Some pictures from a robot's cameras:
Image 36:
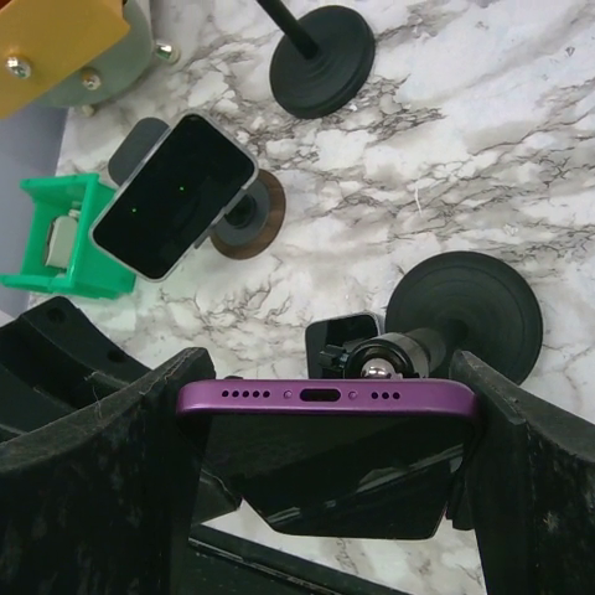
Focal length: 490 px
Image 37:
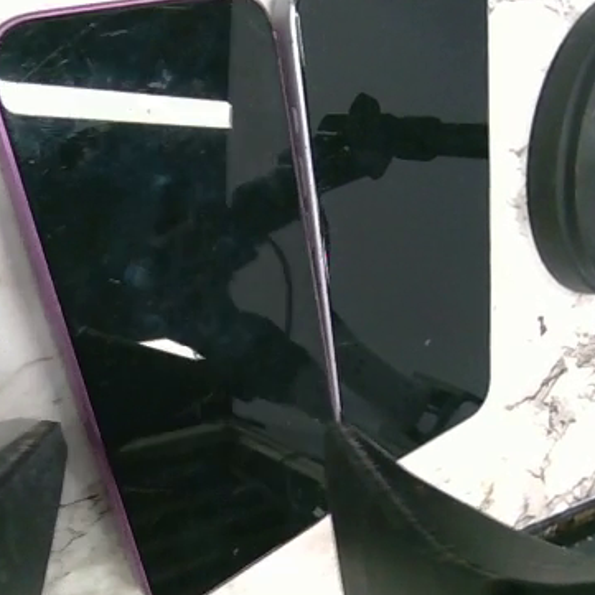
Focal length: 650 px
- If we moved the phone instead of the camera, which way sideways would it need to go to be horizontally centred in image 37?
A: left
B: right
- B: right
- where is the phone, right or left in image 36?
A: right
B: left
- B: left
